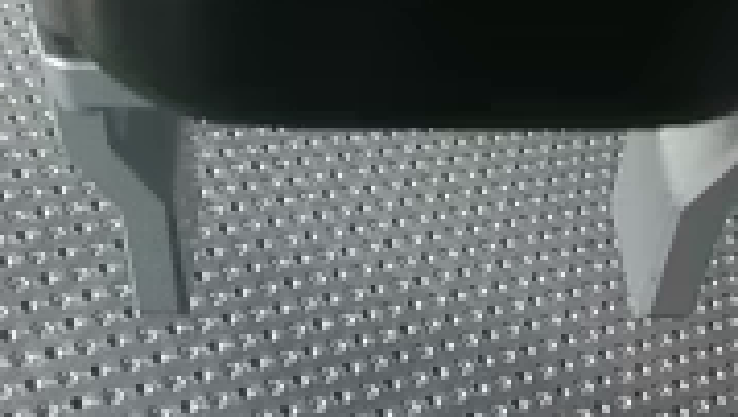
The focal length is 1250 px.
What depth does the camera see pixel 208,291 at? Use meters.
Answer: 0.57 meters
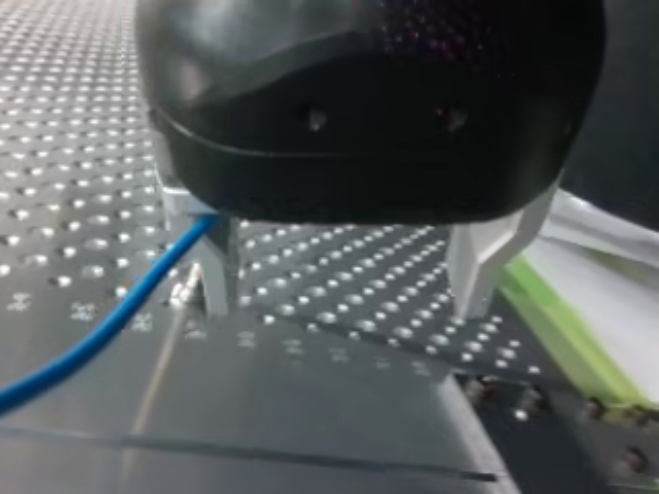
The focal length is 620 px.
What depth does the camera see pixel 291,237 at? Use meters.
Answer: 0.33 meters
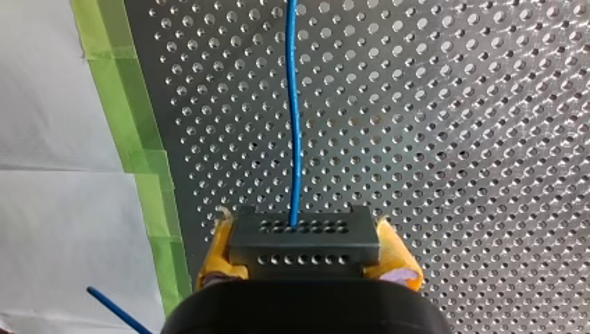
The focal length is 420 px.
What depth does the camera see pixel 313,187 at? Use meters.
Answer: 0.43 meters
